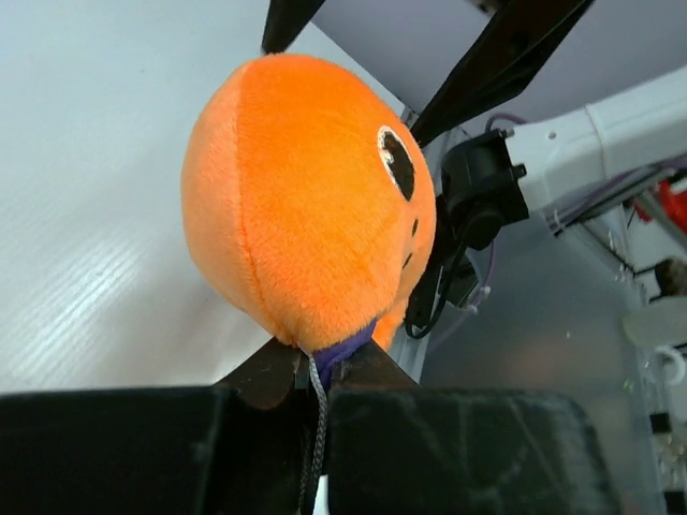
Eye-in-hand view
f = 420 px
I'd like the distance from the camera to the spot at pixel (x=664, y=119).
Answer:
30.7 cm
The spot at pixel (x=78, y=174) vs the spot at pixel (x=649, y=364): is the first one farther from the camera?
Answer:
No
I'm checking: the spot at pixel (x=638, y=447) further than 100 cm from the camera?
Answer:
No
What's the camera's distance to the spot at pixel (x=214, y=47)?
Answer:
45.1 cm
